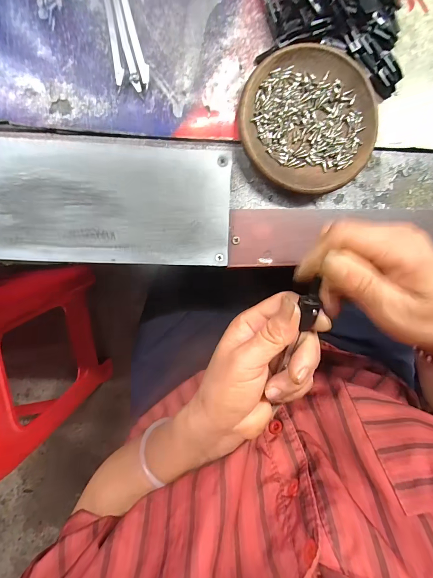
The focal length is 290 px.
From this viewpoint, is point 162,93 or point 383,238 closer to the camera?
point 383,238

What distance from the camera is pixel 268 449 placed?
266mm

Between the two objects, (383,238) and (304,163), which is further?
(304,163)

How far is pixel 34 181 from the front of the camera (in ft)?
0.737

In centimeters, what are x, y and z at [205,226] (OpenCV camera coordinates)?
(-0.9, -5.4, 24.3)

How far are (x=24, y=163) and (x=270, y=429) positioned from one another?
1.019ft

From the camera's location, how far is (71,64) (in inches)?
8.81

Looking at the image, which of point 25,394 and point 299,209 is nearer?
point 299,209

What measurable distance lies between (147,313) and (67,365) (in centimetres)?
37.4

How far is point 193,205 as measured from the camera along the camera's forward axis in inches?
9.45

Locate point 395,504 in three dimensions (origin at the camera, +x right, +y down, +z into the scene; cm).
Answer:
(12.1, 14.4, 19.7)

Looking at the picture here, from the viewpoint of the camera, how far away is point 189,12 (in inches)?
8.85

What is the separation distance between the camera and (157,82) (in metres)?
0.230

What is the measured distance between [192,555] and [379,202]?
0.302 m

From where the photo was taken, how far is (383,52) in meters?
0.236

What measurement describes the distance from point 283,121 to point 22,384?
3.202ft

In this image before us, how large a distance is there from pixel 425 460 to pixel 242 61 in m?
0.335

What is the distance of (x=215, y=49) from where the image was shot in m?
0.229

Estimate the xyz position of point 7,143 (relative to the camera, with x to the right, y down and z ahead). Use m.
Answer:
(-0.160, -0.112, 0.220)

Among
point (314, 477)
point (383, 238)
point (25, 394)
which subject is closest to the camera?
point (383, 238)

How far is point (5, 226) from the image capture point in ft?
0.739

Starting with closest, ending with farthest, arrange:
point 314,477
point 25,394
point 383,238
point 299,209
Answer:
point 383,238, point 314,477, point 299,209, point 25,394

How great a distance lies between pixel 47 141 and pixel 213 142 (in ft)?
0.432
